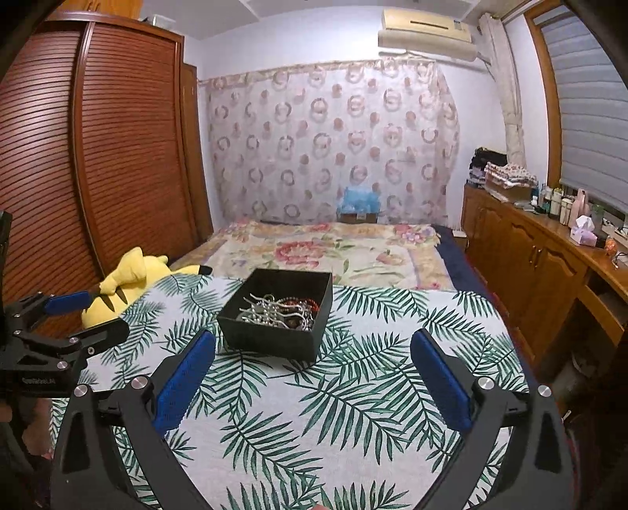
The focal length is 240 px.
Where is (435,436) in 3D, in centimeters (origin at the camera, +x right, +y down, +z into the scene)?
(12.4, 17.3, 17.5)

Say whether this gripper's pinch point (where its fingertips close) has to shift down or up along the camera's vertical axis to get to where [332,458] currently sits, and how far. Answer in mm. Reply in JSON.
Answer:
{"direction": "down", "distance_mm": 146}

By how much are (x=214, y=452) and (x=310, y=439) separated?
0.101 meters

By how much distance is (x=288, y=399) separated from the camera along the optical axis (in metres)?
0.240

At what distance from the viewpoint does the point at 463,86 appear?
1.393m

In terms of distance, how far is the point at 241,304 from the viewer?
346mm

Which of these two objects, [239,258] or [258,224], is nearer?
[239,258]

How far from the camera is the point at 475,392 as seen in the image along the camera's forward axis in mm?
59

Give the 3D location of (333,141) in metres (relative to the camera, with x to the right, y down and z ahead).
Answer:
(0.181, -1.076, 1.908)

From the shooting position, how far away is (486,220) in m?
1.476

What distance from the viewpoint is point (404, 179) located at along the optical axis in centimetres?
192.9

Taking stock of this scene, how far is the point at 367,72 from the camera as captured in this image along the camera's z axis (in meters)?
1.556

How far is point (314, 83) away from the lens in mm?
1682

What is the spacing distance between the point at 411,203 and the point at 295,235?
1.180m

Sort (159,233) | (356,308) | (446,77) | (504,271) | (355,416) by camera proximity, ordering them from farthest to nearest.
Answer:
1. (446,77)
2. (504,271)
3. (159,233)
4. (356,308)
5. (355,416)

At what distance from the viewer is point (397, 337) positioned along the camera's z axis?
30.9 cm

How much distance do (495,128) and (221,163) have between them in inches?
105.78

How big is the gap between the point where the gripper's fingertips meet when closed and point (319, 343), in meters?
0.189

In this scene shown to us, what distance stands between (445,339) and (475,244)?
1835 mm

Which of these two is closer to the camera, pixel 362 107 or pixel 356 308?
pixel 356 308

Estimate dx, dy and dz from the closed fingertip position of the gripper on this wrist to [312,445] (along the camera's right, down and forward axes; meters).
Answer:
(-0.001, 0.140, 0.058)

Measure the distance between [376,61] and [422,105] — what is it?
565 millimetres

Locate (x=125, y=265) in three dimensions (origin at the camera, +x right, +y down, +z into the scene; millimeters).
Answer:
(-621, 4, 629)

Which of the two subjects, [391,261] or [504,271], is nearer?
[391,261]

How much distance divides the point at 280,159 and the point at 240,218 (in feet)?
2.400

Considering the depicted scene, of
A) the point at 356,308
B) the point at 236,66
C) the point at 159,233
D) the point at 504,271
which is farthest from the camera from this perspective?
the point at 236,66

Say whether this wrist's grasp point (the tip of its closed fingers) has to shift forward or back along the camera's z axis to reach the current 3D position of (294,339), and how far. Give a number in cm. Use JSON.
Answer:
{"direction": "forward", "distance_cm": 14.1}
